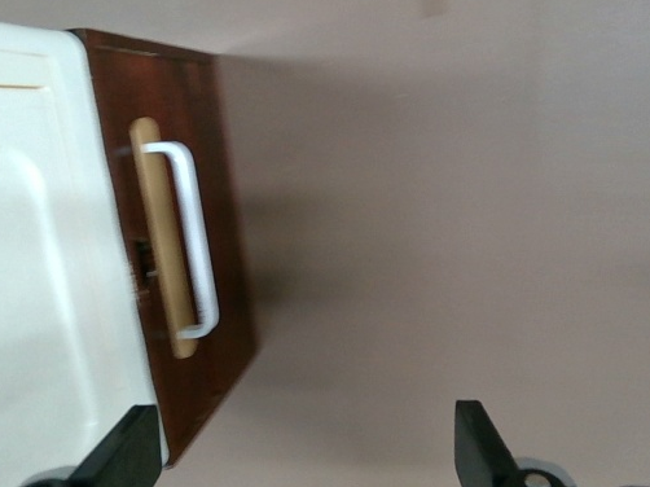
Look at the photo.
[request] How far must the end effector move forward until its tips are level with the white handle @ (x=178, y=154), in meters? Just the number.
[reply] 0.260
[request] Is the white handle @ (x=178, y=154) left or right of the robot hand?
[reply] left
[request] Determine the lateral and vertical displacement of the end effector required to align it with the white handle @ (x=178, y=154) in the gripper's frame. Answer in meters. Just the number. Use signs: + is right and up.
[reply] -0.119, 0.068
